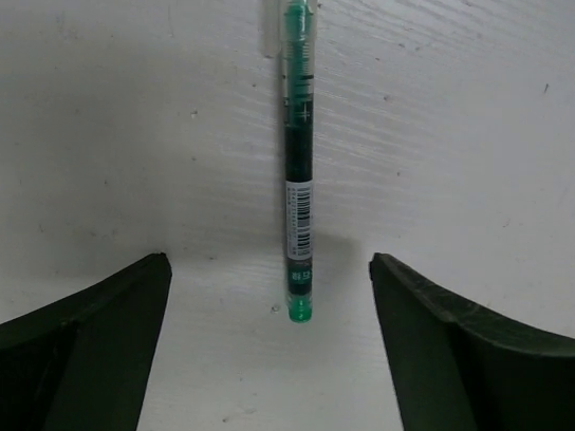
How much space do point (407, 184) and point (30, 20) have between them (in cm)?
13.0

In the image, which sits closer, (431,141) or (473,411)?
(473,411)

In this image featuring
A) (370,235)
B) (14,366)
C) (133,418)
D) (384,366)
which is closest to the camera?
(14,366)

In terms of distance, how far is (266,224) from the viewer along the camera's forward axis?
5.91 inches

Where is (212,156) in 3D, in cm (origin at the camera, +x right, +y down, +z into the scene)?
(-2.5, -1.9, 13.7)

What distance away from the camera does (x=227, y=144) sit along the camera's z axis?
0.447 ft

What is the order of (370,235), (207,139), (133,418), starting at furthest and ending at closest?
(370,235) → (207,139) → (133,418)

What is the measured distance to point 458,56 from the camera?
0.447 feet

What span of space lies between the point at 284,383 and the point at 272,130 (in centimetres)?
11.2

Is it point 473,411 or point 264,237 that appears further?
point 264,237

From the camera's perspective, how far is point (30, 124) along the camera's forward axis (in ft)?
0.409

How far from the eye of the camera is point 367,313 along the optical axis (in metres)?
0.173

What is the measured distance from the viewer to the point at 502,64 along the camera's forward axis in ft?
0.458

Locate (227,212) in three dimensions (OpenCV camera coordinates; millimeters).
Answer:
(-21, -1, 146)

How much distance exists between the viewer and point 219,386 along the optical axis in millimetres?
177

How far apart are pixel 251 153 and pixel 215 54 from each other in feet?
0.108

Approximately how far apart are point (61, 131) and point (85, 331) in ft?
0.230

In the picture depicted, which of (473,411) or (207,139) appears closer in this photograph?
(473,411)

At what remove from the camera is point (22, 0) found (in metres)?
0.112

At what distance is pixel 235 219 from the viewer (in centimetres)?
14.7

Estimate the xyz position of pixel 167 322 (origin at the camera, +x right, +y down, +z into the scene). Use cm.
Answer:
(-4.7, 4.2, 16.1)

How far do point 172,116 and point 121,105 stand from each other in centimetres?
1.6

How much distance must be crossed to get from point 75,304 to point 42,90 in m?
0.068
